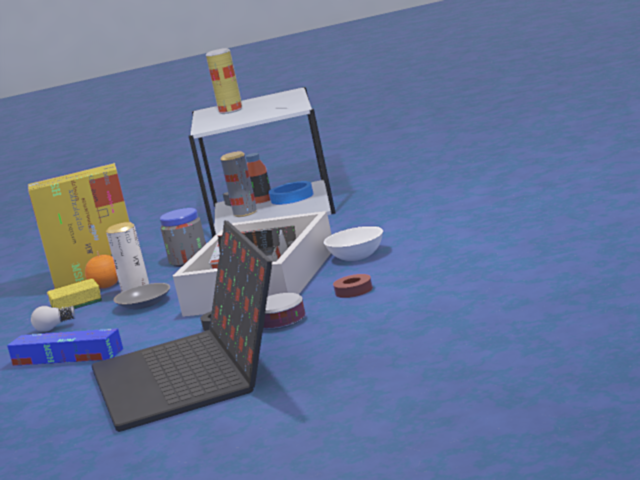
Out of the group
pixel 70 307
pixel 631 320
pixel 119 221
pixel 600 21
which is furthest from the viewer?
pixel 600 21

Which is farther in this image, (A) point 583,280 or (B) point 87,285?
(B) point 87,285

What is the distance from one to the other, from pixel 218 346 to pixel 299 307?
154 mm

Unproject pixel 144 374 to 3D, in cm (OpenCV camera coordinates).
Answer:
(-26.9, 20.6, 212.2)

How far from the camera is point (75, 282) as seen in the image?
8.912ft

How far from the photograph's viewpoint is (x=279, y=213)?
2.94m

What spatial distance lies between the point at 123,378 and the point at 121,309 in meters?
0.41

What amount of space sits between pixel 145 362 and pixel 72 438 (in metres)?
0.24

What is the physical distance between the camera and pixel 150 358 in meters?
2.19

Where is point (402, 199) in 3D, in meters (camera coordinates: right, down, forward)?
(0.171, -0.084, 2.869)

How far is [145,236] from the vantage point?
3018 millimetres

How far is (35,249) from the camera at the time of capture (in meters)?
3.11

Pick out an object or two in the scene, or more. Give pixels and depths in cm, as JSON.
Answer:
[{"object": "can", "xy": [224, 81], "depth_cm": 294.4}, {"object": "bottle", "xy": [258, 178], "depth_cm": 304.6}]

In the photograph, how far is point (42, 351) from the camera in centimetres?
230.3

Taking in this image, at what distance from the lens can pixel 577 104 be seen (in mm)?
3408

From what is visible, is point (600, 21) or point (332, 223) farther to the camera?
point (600, 21)

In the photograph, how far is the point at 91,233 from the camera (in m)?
2.70

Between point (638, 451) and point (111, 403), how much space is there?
0.81 metres
